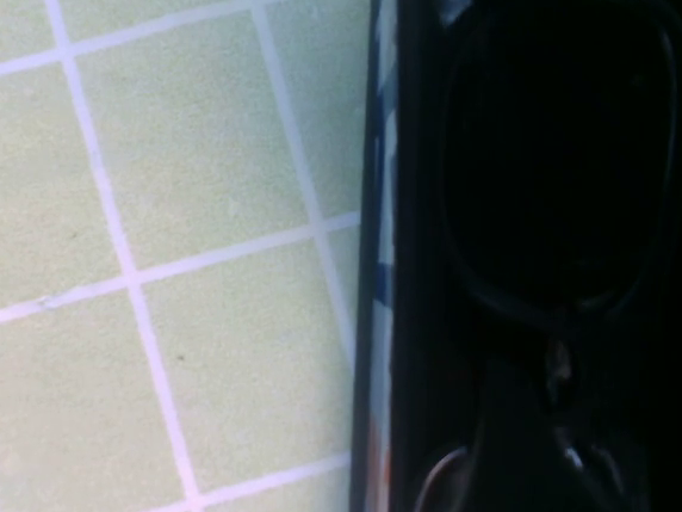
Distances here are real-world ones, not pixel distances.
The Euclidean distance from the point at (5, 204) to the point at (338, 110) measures 7.1 centimeters.
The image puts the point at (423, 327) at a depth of 14.5 centimeters.
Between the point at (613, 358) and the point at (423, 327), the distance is 3.8 centimeters.
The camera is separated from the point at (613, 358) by 14.5 centimeters.
